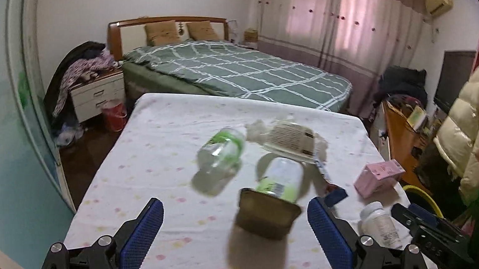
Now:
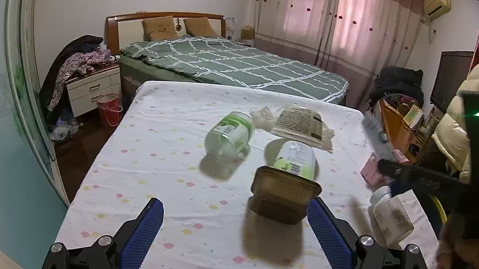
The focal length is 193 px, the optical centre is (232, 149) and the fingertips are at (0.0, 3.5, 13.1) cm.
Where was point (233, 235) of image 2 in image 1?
[218, 249]
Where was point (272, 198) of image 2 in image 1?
[254, 217]
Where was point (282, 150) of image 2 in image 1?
[269, 168]
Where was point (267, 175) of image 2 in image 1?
[249, 196]
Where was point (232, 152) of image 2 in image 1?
[222, 168]
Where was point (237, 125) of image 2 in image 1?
[227, 143]
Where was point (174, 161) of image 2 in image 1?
[167, 177]
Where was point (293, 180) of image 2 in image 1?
[274, 202]
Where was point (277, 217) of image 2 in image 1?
[262, 233]
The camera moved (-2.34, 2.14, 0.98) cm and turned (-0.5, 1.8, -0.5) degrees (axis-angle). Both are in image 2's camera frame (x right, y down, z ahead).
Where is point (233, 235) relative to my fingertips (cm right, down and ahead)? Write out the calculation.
Same point in image 1: (218, 249)
Lens distortion: noticeable, but triangulation still works here
Without the rotation = (218, 249) rotated by (0.5, -1.8, 0.5) degrees = (211, 247)
Disparity in x = 211 − 233 = -22 px
Pixels from centre = 211 − 232 = -21 px
Depth = (focal length × move right − pixels from centre × move ahead) / disparity = (193 × (-2.34) − (-21) × 0.98) / (-22) = (-451.62 − (-20.58)) / (-22) = -431.04 / (-22) = 19.6 cm
Right of the camera ≈ 0.0 cm
Down from the camera ≈ 9.3 cm
Offset = (right, down, depth) − fingertips = (0.0, 9.3, 19.6) − (0.0, 3.5, 13.1) = (0.0, 5.8, 6.5) cm
Would closing now pinch that exact spot? no
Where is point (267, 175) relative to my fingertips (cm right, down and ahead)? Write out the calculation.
Same point in image 1: (249, 196)
Lens distortion: small
Without the rotation = (249, 196) rotated by (0.5, -1.8, 0.5) degrees = (242, 194)
Disparity in x = 242 − 267 = -25 px
Pixels from centre = 242 − 232 = 10 px
Depth = (focal length × move right − pixels from centre × move ahead) / disparity = (193 × (-2.34) − 10 × 0.98) / (-25) = (-451.62 − 9.8) / (-25) = -461.42 / (-25) = 18.5 cm
Right of the camera = (x − centre x) × depth / focal length = (267 − 232) × 18.5 / 193 = 3.4 cm
Down from the camera = (y − centre y) × depth / focal length = (175 − 149) × 18.5 / 193 = 2.5 cm
Offset = (right, down, depth) − fingertips = (3.4, 2.5, 18.5) − (0.0, 3.5, 13.1) = (3.4, -1.0, 5.4) cm
Would closing now pinch that exact spot? no
